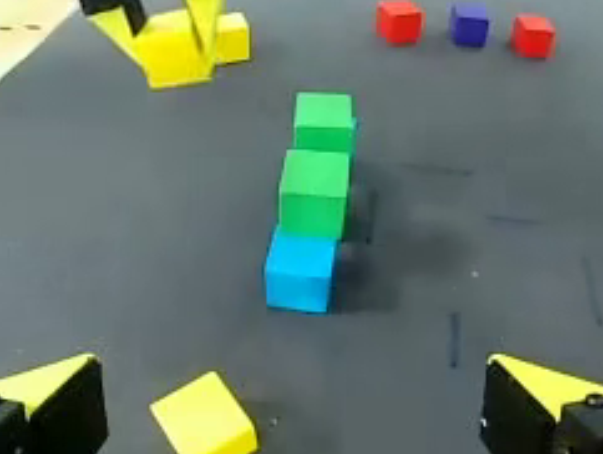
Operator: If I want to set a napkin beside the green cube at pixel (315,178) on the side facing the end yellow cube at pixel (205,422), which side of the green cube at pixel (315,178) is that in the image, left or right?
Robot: left
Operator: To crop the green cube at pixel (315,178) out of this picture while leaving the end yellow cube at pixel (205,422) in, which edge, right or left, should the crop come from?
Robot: right
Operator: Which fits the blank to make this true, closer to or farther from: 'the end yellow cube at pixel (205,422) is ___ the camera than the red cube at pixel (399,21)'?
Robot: closer to
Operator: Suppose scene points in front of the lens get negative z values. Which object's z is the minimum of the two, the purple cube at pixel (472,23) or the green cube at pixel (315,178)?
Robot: the purple cube
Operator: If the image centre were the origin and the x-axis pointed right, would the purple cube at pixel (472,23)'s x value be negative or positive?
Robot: positive
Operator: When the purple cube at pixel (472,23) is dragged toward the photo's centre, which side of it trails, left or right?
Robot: right
